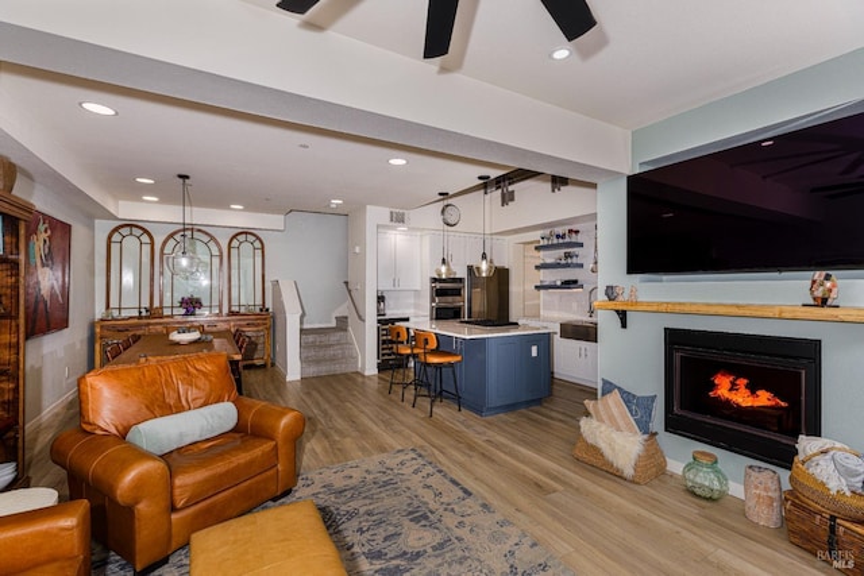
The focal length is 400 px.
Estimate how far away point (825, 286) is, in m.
2.232
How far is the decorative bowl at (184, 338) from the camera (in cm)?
429.3
